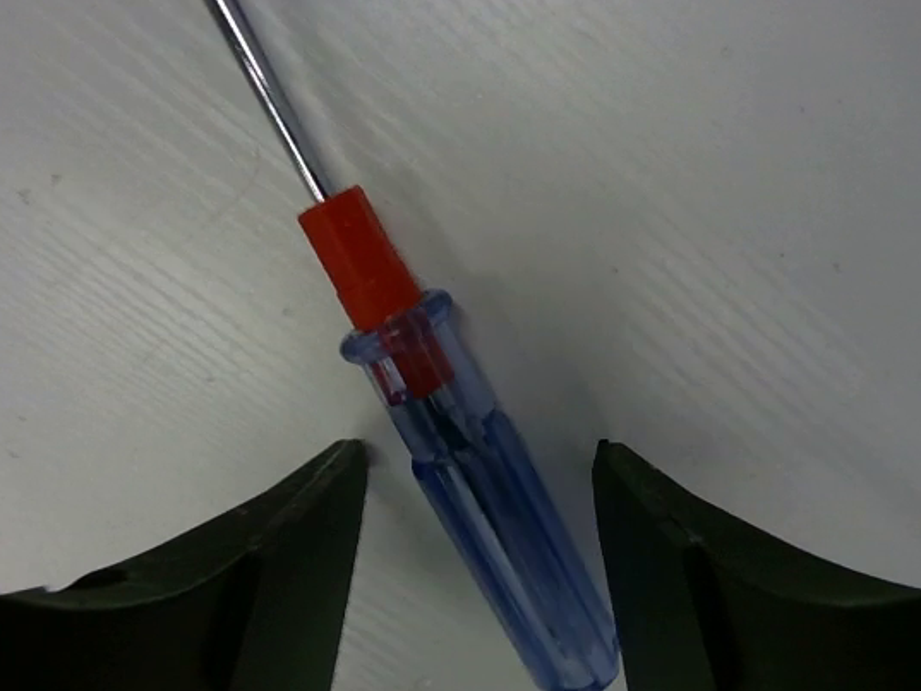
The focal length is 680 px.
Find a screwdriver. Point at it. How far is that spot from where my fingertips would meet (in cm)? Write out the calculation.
Where the fingertips would meet: pixel (476, 455), depth ≈ 14.9 cm
Screwdriver: pixel (482, 537), depth ≈ 13.6 cm
Forward = object depth - fingertip depth = 13.6 - 14.9 = -1.3 cm
Right of the fingertips ≈ 0.1 cm
Down from the fingertips ≈ 1.5 cm
Total distance = √(forward² + right² + down²) = √((-1.3)² + 0.1² + 1.5²) = 2.0 cm
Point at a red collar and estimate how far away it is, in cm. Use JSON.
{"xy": [359, 259], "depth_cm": 12.3}
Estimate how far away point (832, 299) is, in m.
0.139
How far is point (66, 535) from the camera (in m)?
0.160
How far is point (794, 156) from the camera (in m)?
0.132
